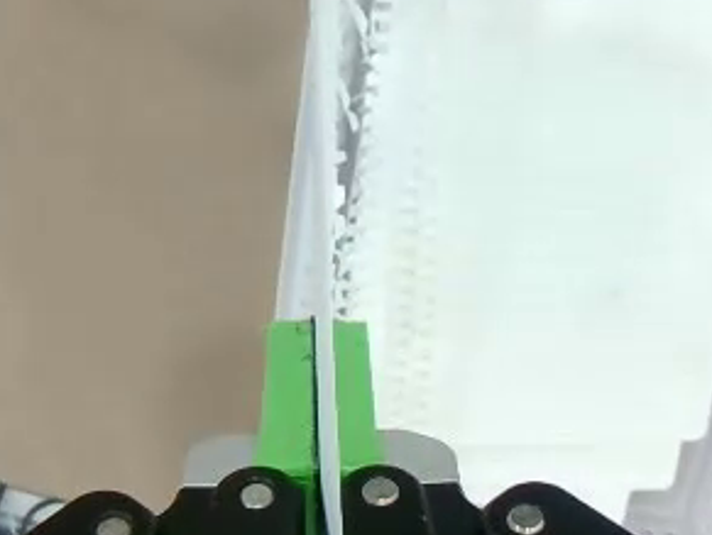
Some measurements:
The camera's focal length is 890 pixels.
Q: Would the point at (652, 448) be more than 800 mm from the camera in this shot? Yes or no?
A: No.
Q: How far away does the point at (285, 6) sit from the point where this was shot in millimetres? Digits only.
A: 343
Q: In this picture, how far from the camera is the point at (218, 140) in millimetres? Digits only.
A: 364
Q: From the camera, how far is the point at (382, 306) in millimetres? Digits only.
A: 370
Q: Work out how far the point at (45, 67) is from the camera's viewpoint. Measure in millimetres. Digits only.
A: 359
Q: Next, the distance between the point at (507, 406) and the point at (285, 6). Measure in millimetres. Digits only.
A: 196
